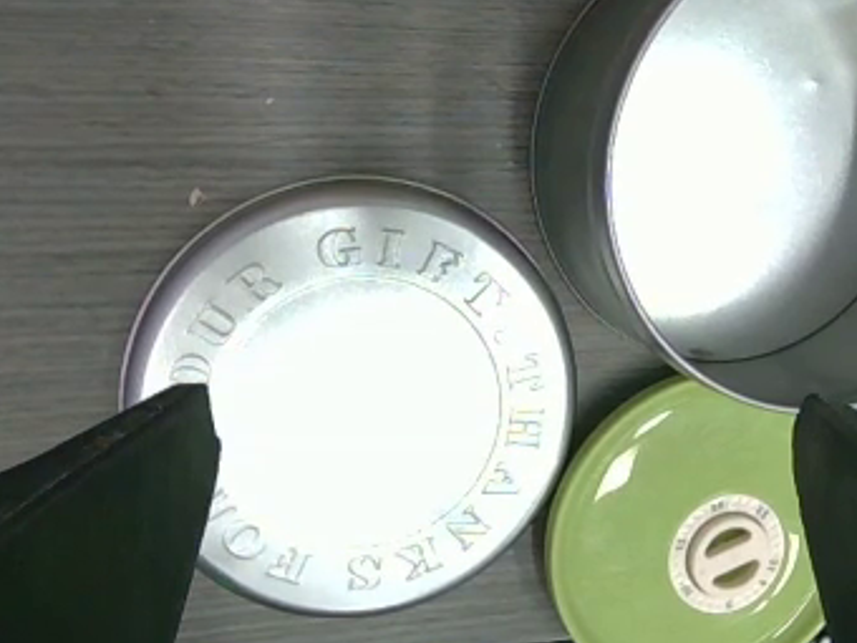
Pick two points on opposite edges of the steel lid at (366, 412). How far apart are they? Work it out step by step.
True size ≈ 13.0 cm
Endpoints: (262, 197), (450, 585)
Apparent size = sqrt((450 - 262)^2 + (585 - 197)^2) = 431 px
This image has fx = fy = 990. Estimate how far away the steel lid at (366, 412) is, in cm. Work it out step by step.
Depth = focal length * true size / apparent size = 990 * 13.0 / 431 = 29.9 cm
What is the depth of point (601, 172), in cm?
24.5
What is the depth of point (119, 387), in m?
0.28
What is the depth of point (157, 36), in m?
0.27
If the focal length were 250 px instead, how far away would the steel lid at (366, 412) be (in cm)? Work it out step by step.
Depth = focal length * true size / apparent size = 250 * 13.0 / 431 = 7.5 cm
